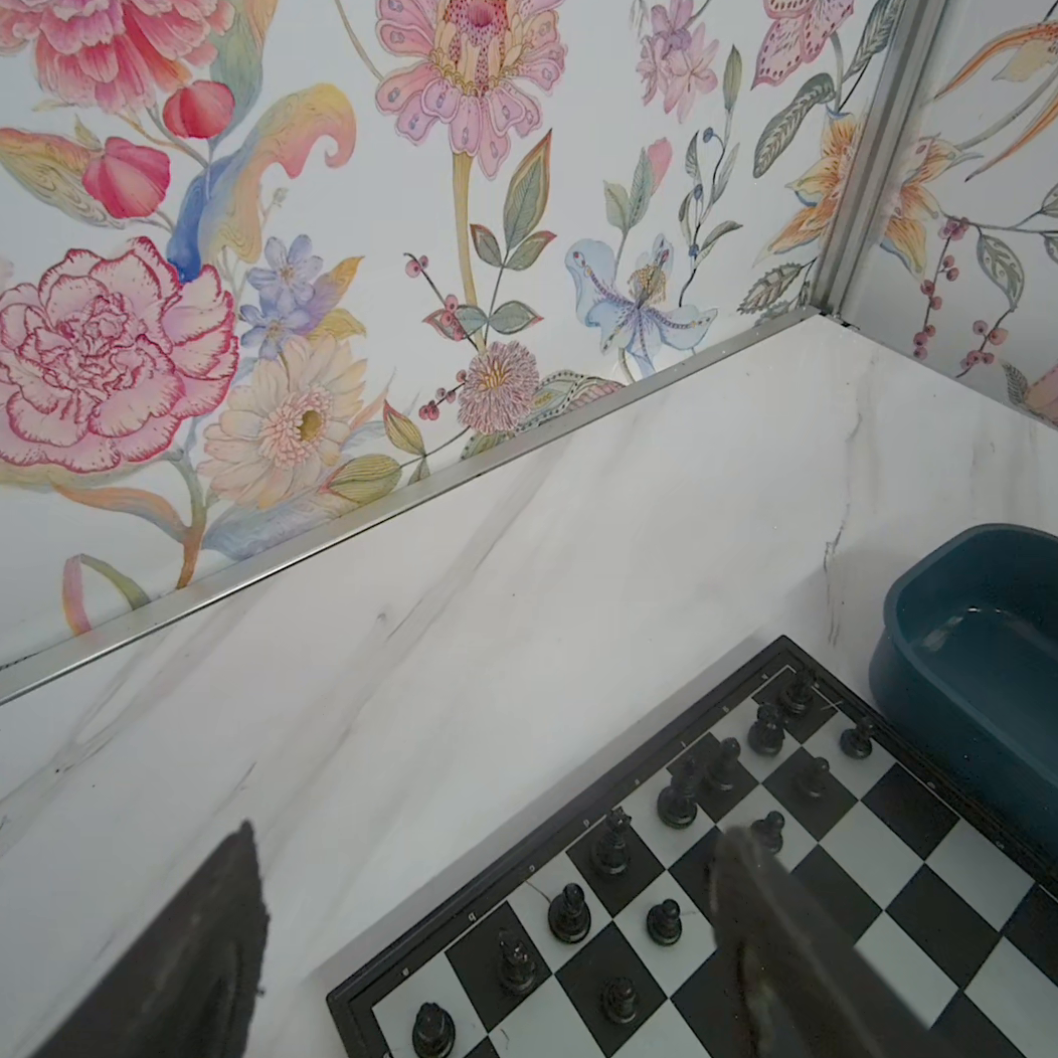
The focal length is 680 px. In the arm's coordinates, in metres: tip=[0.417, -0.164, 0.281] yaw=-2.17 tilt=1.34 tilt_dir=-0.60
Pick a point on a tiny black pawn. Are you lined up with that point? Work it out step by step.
Tiny black pawn: at (434, 1032)
Spot straight below the gripper: below the image
Gap right in the image ≈ -0.022 m
Gap up in the image ≈ 0.037 m
Image right, in the arm's axes = (cos(yaw), sin(yaw)) = (cos(-2.17), sin(-2.17)) = (-0.564, -0.826)
Image up, in the arm's axes = (-sin(yaw), cos(yaw)) = (0.826, -0.564)
Move = gap right * image right + gap up * image up = -0.022 * (-0.564, -0.826) + 0.037 * (0.826, -0.564) = (0.043, -0.003) m
Goal = tip + move = (0.417, -0.164) + (0.043, -0.003) = (0.460, -0.167) m
Distance to move = sqrt(0.043^2 + (-0.003)^2) = 0.043 m
Lined up (within 0.02 m)? 0.043 >= 0.02, so no
